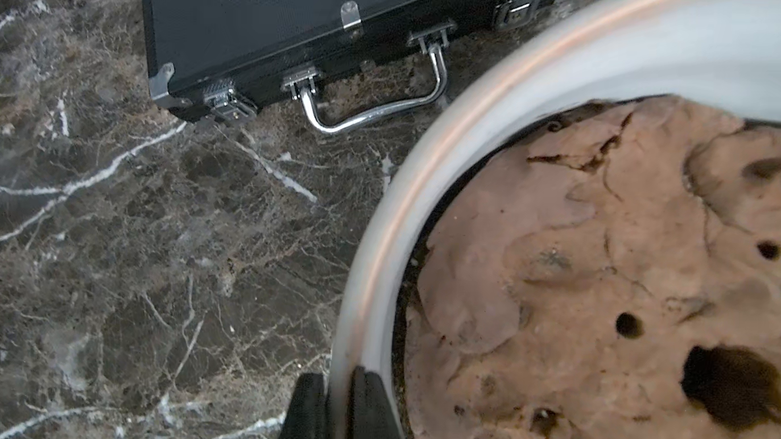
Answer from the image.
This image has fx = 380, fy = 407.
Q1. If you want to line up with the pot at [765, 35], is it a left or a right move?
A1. Right, as far as I can tell.

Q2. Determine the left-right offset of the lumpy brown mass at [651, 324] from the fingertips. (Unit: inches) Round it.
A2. 3 inches to the right or so.

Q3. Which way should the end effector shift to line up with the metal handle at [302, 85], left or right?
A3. The metal handle at [302, 85]? left.

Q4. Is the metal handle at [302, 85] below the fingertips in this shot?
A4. No.

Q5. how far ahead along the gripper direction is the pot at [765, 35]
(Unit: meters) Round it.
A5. Roughly 0.04 meters ahead of the tips.

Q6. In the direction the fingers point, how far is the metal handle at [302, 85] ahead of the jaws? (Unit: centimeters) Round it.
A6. 21 centimeters forward.

